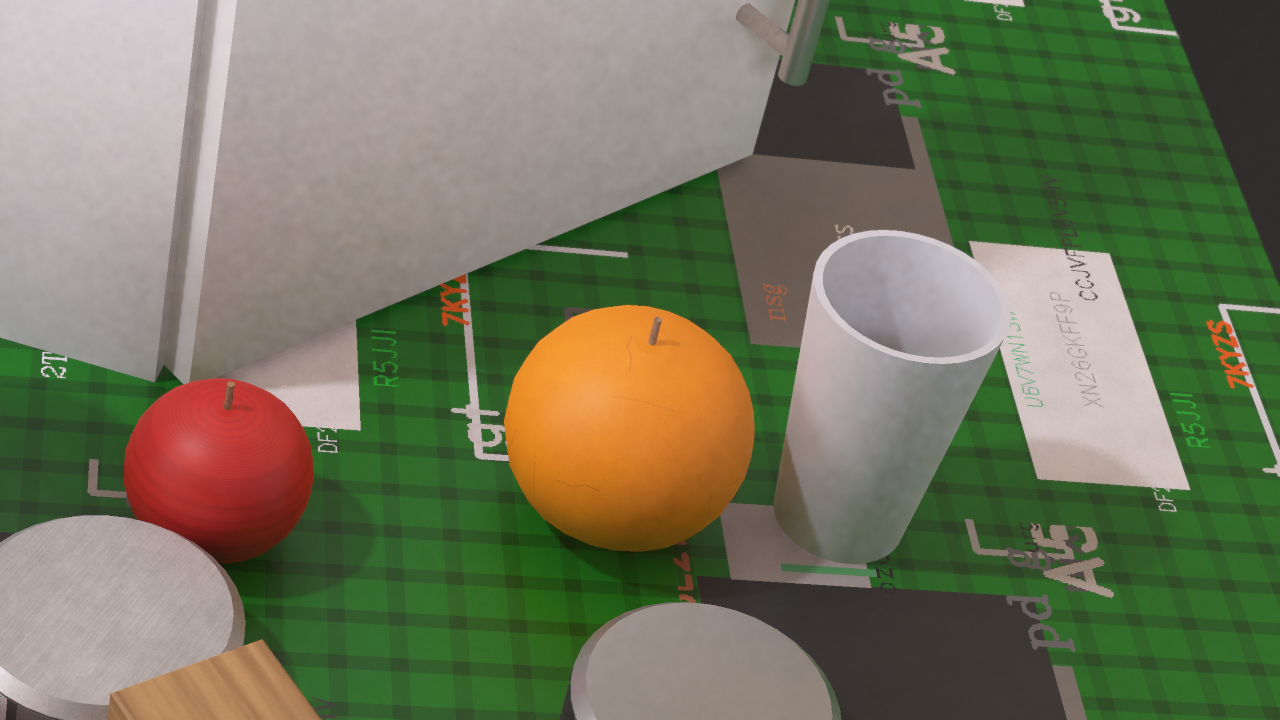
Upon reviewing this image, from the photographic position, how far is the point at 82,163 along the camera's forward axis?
3.062 feet

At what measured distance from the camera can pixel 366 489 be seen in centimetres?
96.8

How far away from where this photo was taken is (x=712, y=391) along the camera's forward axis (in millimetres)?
931

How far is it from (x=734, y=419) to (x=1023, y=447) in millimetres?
159

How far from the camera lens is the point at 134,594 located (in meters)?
0.865

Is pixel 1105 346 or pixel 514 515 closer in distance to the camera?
pixel 514 515

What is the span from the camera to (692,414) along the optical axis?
3.031 ft

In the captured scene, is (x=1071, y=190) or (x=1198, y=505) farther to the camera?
(x=1071, y=190)

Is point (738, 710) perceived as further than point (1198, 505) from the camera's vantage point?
No

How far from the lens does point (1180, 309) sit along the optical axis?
1131 millimetres

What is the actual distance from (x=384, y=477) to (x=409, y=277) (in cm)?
9.2

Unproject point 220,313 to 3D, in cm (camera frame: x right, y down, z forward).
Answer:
(-14.1, -1.6, 97.0)

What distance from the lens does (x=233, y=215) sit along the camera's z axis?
3.091 feet

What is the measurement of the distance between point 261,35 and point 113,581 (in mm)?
175

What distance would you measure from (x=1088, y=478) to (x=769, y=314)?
0.133 meters

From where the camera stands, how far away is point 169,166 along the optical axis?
0.927m

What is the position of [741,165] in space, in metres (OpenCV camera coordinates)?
(0.040, -0.077, 1.145)
